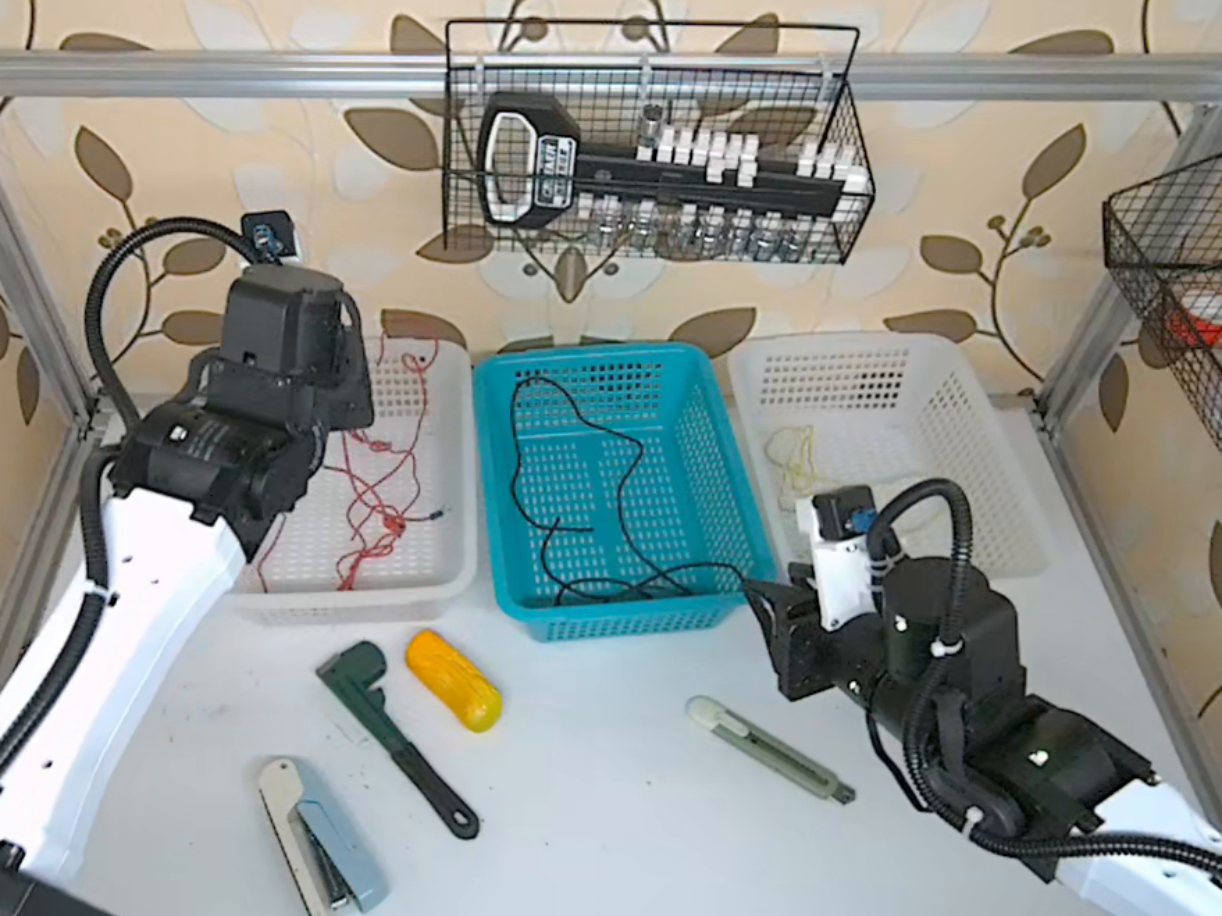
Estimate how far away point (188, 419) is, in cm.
53.3
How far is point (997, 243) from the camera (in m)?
1.087
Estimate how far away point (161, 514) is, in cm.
50.1
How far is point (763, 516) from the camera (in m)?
0.995
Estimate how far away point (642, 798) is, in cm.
91.7
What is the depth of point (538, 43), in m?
0.921
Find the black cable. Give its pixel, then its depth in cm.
(704, 566), 106.4 cm
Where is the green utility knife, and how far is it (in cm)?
(702, 709), 96.4 cm
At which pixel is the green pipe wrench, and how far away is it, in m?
(465, 822), 0.898 m
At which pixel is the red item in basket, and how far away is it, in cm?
(1196, 328), 82.0 cm
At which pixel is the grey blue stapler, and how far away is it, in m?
(332, 858), 0.854 m
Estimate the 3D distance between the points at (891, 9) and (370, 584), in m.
0.721
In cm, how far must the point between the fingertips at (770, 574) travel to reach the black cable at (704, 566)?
28.4
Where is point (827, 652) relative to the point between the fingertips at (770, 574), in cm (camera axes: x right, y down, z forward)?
1.0, 4.4, -10.6
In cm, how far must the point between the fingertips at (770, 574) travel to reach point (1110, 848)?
31.3
